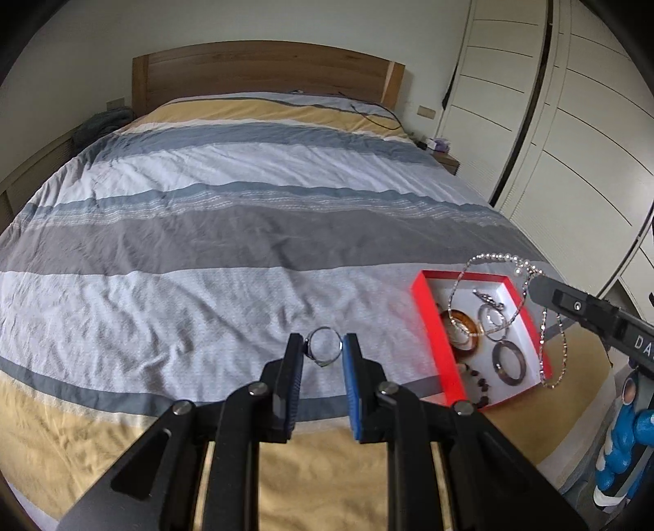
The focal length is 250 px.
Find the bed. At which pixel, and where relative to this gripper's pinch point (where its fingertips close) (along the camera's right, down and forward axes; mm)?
(229, 229), offset (-151, -108, 247)

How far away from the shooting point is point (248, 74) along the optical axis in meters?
1.13

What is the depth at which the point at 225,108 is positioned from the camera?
966mm

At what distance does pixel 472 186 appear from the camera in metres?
1.46

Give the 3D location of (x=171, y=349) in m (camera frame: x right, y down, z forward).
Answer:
(-0.165, 0.080, 0.227)

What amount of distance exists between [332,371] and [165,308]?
210 millimetres

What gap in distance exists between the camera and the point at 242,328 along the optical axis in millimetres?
266

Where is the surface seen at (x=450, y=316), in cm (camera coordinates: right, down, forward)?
(18.4, 6.0, 32.9)

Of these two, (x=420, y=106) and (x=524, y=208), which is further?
(x=420, y=106)

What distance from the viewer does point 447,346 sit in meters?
0.25

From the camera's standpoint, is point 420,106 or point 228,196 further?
point 420,106

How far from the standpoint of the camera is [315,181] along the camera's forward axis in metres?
0.56

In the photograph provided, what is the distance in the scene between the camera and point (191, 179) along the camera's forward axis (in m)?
0.49

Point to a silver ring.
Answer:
[323, 345]

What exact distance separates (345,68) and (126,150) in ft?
4.52

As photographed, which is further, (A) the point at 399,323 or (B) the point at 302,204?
(B) the point at 302,204

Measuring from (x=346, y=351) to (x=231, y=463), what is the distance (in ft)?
0.23

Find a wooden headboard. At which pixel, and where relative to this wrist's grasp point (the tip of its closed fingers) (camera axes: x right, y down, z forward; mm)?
(266, 70), offset (-357, -1309, 1011)

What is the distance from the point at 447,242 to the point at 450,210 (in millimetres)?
180

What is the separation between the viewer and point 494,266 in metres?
0.43

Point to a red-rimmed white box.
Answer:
(429, 315)
